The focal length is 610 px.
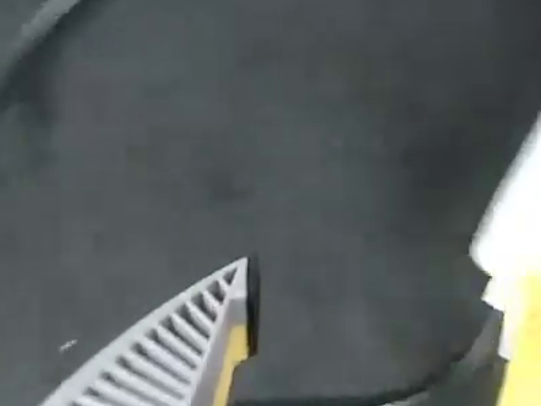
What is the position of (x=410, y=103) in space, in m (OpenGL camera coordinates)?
(0.042, 0.030, -0.183)

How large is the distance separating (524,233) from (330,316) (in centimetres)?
6.2

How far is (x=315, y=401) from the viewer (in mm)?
193

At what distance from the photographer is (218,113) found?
0.20m

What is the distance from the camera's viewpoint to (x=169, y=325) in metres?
0.11

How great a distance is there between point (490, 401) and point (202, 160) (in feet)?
0.37

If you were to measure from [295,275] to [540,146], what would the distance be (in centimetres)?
8.0

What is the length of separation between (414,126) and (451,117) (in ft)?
0.04

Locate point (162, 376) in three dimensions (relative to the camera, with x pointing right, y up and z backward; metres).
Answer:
(-0.016, -0.026, -0.094)

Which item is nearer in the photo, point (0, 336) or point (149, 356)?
point (149, 356)

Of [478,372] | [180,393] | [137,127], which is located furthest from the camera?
[137,127]

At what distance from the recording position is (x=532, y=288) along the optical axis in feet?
0.38

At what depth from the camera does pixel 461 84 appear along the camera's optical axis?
18.0 cm

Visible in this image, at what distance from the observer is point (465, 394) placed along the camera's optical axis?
0.18 meters

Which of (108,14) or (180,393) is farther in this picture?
(108,14)

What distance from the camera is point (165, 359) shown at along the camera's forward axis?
9.8 centimetres

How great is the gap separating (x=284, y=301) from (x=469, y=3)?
106mm

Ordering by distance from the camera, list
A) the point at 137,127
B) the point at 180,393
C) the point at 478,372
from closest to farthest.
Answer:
the point at 180,393 < the point at 478,372 < the point at 137,127

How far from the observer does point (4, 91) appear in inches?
8.58

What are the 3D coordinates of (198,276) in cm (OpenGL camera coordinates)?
(-2.4, -2.4, -20.2)

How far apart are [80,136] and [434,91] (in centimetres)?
11.8

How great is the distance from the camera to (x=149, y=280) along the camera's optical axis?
20.6 cm

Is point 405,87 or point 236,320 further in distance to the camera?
point 405,87
